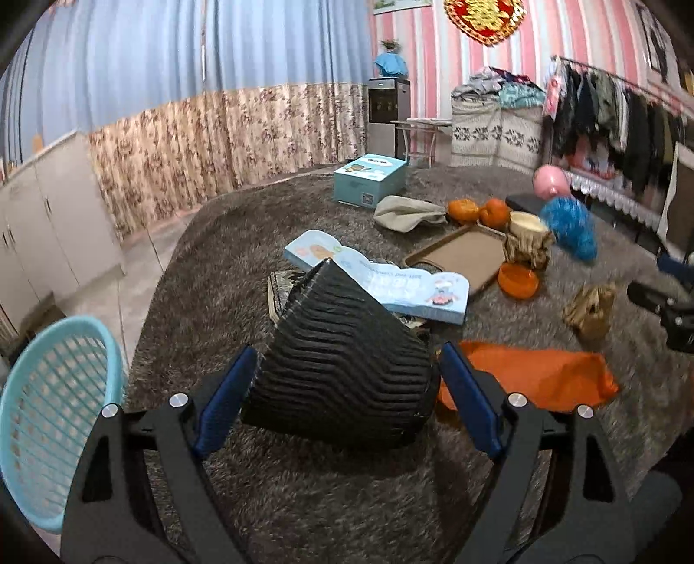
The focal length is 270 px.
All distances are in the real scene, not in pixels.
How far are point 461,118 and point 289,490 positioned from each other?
2.42 meters

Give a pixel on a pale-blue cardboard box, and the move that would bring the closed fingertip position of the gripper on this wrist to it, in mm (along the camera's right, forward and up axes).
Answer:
(369, 181), offset (30, 198, 157)

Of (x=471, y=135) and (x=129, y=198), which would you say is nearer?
(x=129, y=198)

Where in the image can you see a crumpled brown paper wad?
(592, 310)

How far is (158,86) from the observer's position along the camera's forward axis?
123.8cm

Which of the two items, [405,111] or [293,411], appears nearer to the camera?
[293,411]

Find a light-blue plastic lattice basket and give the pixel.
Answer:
[51, 417]

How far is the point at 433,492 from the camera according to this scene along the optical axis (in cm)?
9.3

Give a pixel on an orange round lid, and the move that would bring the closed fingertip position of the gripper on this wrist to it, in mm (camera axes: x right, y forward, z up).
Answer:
[518, 280], offset (153, 74, 32)

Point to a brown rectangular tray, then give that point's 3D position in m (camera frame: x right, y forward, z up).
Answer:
[459,257], at (0.115, 0.256, 0.020)

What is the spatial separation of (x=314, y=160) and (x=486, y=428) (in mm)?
2871

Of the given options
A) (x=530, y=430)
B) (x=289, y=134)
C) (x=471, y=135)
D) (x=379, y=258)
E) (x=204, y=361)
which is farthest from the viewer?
(x=289, y=134)

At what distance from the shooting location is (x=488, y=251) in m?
0.26

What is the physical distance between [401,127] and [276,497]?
2915mm

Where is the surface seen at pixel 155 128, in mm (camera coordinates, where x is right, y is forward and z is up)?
(-1434, 1404, 1113)

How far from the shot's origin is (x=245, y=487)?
9.4 centimetres

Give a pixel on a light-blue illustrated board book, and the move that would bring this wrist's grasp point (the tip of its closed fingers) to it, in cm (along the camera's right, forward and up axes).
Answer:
(390, 277), offset (3.6, 8.7, 3.4)

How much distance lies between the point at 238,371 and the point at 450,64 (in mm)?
3026

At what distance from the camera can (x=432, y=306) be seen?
174 millimetres

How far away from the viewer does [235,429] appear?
4.76 inches

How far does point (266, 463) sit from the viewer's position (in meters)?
0.11

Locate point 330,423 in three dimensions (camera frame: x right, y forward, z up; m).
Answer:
(-0.006, 0.092, -0.056)

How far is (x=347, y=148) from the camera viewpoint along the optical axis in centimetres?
277.9
